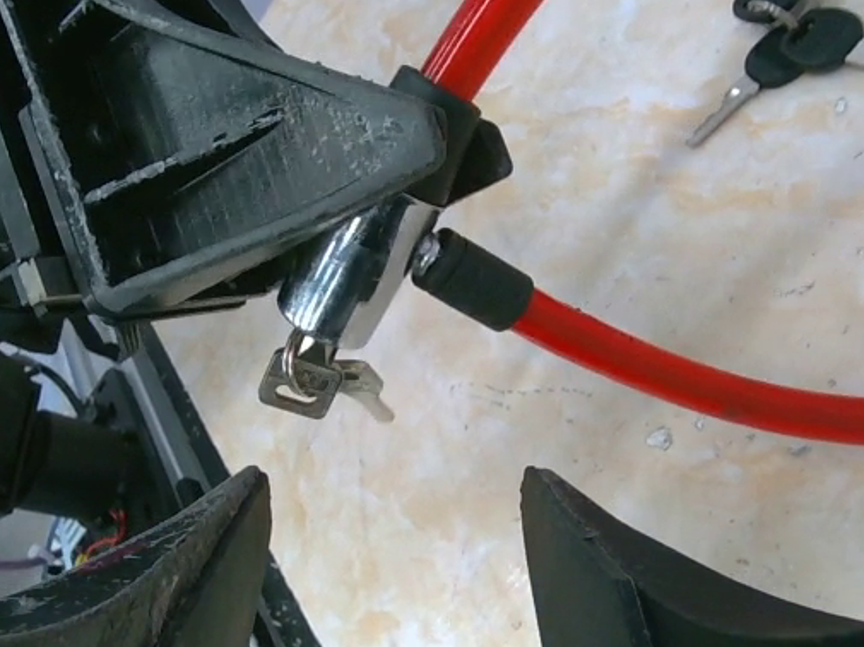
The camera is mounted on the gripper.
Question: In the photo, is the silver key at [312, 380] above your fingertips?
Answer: yes

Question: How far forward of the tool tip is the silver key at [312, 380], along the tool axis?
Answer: 0.7 inches

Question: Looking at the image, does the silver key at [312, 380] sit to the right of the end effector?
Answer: no

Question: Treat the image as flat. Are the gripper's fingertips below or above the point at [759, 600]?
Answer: above

